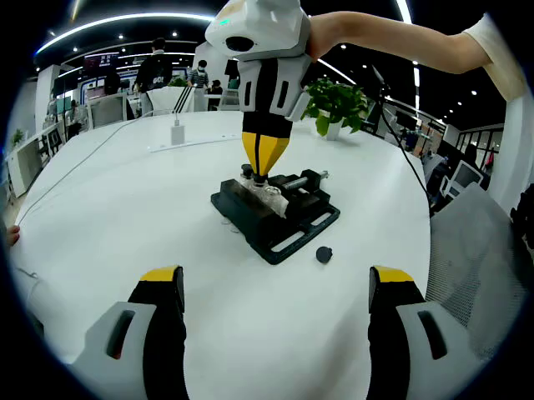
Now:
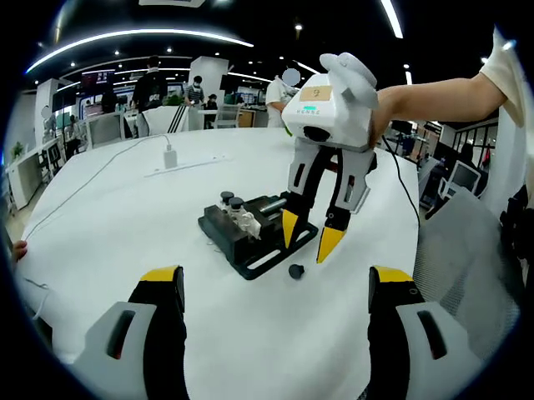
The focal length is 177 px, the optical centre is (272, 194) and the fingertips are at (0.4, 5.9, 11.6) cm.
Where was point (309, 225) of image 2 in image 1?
[331, 207]
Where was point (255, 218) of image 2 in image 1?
[282, 194]
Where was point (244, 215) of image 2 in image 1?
[269, 190]
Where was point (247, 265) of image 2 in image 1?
[271, 247]
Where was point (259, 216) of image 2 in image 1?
[284, 192]
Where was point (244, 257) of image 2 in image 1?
[266, 238]
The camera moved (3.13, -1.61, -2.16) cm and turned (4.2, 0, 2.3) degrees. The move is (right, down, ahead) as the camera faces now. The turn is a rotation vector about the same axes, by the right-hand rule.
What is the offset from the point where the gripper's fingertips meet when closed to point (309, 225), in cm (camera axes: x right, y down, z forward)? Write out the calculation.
In image 1: (331, 207)
Lens distortion: small
With the camera's turn undone = (331, 207) rotated by (-4.2, 0, -2.3) degrees = (332, 218)
Disparity in x = 332 - 309 = 23 px
Pixels from centre = 332 - 272 = 60 px
Depth = (focal length * move right - pixels from centre * move ahead) / disparity = (177 * 3.13 - 60 * (-2.16)) / 23 = (554.01 - (-129.6)) / 23 = 683.61 / 23 = 29.7 cm
Right of the camera ~ 6.4 cm
Down from the camera ~ 5.4 cm
From the fingertips = (right, down, depth) - fingertips = (6.4, 5.4, 29.7) - (0.4, 5.9, 11.6) = (6.0, -0.5, 18.1) cm
Between the fingers? no
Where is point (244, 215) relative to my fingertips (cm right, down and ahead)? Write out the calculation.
In image 1: (269, 190)
Lens distortion: small
With the camera's turn undone = (269, 190) rotated by (-4.2, 0, -2.3) degrees = (269, 203)
Disparity in x = 269 - 244 = 25 px
Pixels from centre = 269 - 272 = -3 px
Depth = (focal length * move right - pixels from centre * move ahead) / disparity = (177 * 3.13 - (-3) * (-2.16)) / 25 = (554.01 - 6.48) / 25 = 547.53 / 25 = 21.9 cm
Right of the camera = (x - centre x) * depth / focal length = (244 - 272) * 21.9 / 177 = -3.5 cm
Down from the camera = (y - centre y) * depth / focal length = (215 - 194) * 21.9 / 177 = 2.6 cm
From the fingertips = (right, down, depth) - fingertips = (-3.5, 2.6, 21.9) - (0.4, 5.9, 11.6) = (-3.9, -3.3, 10.3) cm
Between the fingers? no
